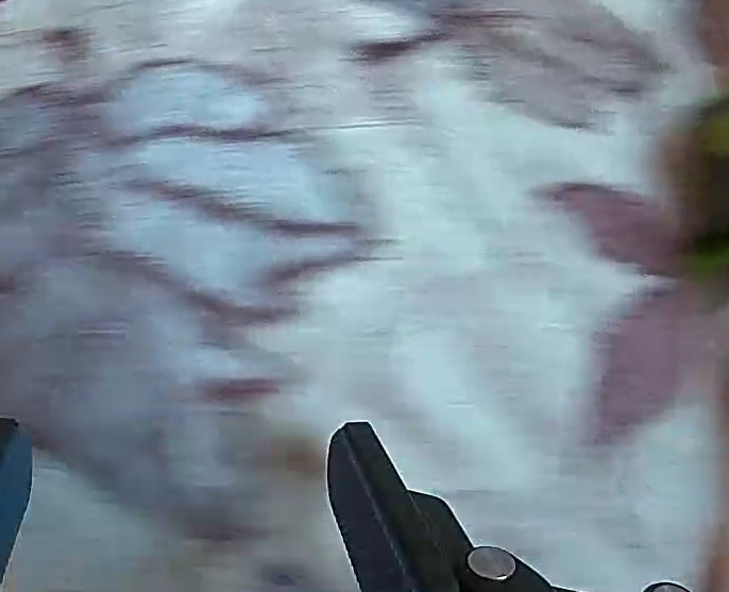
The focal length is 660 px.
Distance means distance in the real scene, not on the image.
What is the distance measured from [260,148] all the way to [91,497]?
98mm

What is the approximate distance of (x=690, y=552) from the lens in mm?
150

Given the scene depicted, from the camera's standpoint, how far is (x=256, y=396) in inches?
5.52

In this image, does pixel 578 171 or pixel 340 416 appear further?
pixel 578 171

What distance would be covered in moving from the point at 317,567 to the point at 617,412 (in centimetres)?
8.4

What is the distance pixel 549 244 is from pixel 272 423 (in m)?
0.086

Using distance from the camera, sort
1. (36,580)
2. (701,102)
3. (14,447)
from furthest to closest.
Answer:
(701,102) → (36,580) → (14,447)

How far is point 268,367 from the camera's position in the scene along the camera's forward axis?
0.483ft

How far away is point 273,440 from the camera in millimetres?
135

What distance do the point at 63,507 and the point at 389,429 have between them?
7.7 cm

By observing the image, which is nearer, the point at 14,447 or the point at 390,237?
the point at 14,447

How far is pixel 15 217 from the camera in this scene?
0.506 feet

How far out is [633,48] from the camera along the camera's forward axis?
0.199 metres

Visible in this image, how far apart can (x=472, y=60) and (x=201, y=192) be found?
8.9 cm

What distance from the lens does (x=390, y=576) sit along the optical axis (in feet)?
0.271

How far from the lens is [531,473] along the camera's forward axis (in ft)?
0.492

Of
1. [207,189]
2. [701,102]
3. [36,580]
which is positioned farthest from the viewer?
[701,102]

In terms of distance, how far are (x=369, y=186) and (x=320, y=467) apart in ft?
0.234

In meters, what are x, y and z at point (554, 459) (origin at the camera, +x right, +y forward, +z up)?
(0.048, 0.152, -0.039)

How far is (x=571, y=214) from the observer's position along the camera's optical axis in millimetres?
174

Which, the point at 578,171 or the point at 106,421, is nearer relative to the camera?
the point at 106,421

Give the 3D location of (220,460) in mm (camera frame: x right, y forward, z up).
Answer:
(-29, 131, -34)

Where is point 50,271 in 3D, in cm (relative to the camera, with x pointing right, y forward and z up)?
(-7.5, 14.4, 0.6)
